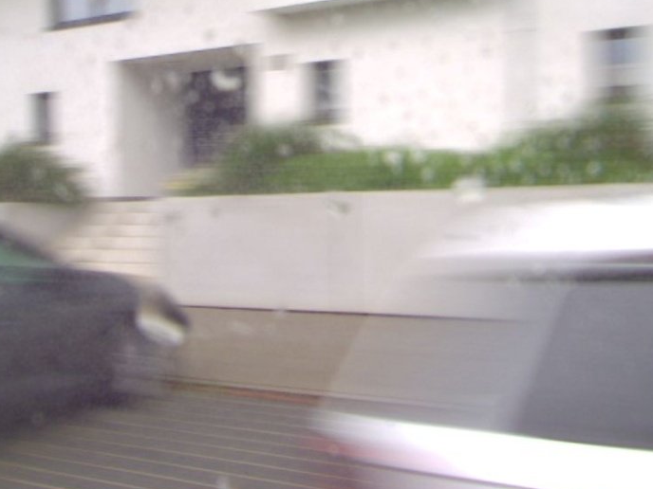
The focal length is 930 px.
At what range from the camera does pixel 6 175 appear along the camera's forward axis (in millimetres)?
13455

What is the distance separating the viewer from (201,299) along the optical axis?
37.1 feet

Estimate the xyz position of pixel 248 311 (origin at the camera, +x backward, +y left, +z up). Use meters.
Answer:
(-10.81, 0.93, -0.74)

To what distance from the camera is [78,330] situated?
19.1 ft

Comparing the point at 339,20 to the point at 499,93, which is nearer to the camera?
the point at 499,93

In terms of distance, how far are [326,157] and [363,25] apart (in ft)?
8.70

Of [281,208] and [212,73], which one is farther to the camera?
[212,73]

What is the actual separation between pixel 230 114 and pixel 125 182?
2.28 metres

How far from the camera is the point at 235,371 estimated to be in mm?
7254

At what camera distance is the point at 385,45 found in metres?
12.8

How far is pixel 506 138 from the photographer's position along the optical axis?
10309 mm

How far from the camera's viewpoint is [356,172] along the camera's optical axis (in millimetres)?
10682

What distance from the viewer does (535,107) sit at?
468 inches

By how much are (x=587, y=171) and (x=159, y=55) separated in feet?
25.2

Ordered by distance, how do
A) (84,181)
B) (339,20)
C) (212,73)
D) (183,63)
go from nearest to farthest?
(339,20) → (84,181) → (183,63) → (212,73)

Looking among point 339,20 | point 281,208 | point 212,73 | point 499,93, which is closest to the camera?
point 281,208

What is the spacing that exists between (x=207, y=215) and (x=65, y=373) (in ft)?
18.3

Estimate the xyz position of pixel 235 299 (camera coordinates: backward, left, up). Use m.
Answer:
(-11.09, 1.09, -0.63)

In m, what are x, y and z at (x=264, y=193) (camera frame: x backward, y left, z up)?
(-10.86, 0.75, 0.57)

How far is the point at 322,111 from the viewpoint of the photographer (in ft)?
44.1

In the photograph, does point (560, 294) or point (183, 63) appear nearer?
point (560, 294)

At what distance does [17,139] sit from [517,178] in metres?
9.72

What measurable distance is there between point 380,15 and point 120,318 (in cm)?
775
